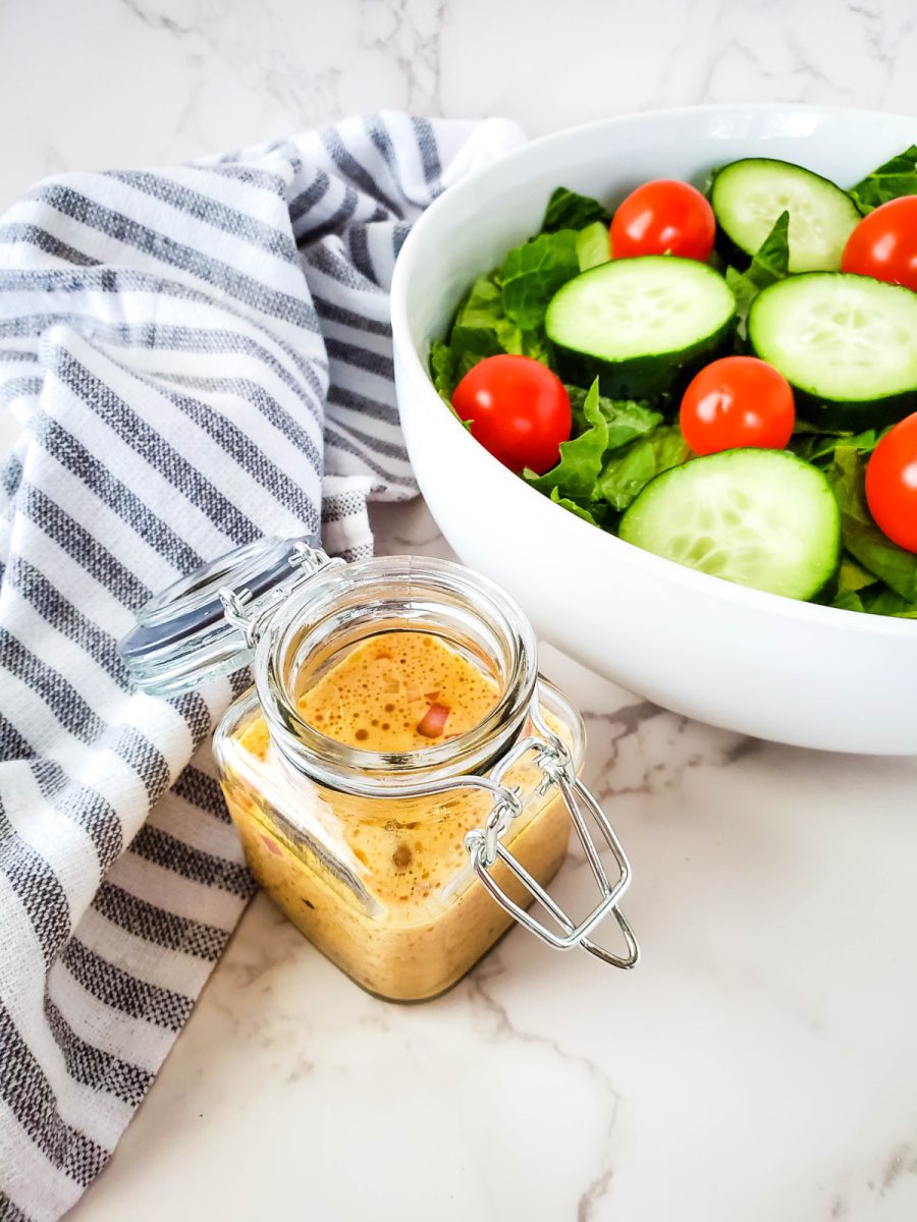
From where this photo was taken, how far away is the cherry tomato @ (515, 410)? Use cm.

37.4 centimeters

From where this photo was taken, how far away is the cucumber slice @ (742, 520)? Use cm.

34.8 centimeters

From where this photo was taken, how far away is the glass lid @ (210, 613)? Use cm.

33.1 centimeters

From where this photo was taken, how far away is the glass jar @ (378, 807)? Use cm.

30.7 centimeters

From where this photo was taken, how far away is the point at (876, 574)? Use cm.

36.3 centimeters

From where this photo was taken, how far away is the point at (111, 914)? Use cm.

34.1 centimeters

